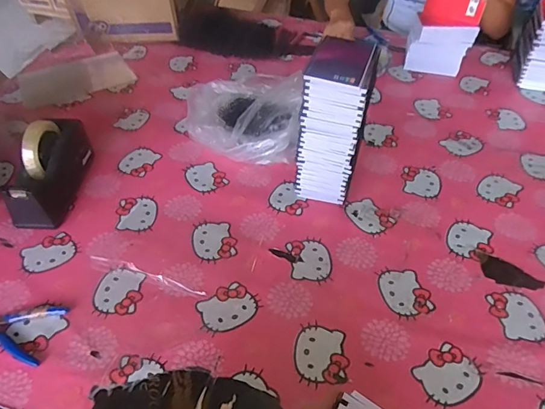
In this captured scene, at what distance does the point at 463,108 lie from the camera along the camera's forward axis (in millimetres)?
1011

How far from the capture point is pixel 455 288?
0.666m

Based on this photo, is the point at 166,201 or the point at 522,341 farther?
the point at 166,201

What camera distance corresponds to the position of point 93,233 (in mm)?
741

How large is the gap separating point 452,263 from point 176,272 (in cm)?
44.8

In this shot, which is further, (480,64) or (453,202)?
(480,64)

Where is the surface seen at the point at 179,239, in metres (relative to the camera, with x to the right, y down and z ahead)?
(-0.159, 0.060, 0.732)

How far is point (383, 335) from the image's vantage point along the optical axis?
612mm

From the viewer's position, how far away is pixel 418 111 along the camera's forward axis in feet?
3.289

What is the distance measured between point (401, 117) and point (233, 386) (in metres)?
0.702

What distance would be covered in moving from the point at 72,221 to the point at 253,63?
0.645 m

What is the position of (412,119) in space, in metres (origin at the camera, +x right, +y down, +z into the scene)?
(0.321, -0.194, 0.980)

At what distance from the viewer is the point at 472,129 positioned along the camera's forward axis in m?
0.957

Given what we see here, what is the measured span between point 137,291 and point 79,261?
4.86 inches

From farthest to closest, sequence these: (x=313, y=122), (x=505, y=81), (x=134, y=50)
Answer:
(x=134, y=50), (x=505, y=81), (x=313, y=122)

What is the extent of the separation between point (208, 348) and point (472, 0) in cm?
97.4

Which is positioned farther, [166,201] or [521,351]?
[166,201]

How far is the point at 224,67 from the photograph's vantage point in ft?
3.839

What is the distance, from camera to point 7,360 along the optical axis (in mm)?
590

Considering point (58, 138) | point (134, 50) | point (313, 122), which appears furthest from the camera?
point (134, 50)

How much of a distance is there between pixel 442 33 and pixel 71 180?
90.6 cm

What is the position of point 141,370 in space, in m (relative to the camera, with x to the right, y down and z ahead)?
(-0.177, 0.224, 0.579)

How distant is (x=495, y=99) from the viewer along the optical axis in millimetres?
1042
